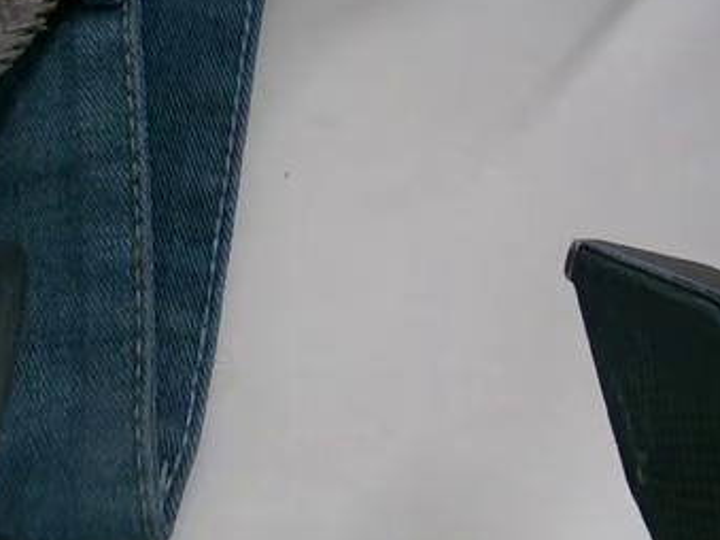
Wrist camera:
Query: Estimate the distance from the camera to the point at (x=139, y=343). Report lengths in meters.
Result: Roughly 0.142m.
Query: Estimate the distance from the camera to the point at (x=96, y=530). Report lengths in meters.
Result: Roughly 0.135m.
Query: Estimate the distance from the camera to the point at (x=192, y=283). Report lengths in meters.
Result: Roughly 0.160m.
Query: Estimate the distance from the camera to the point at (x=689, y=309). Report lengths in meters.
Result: Roughly 0.082m.
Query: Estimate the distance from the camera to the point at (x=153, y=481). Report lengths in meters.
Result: Roughly 0.140m.
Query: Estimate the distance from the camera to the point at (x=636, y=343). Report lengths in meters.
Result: Roughly 0.092m.
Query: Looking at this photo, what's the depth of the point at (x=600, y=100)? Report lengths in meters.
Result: Looks like 0.238m.
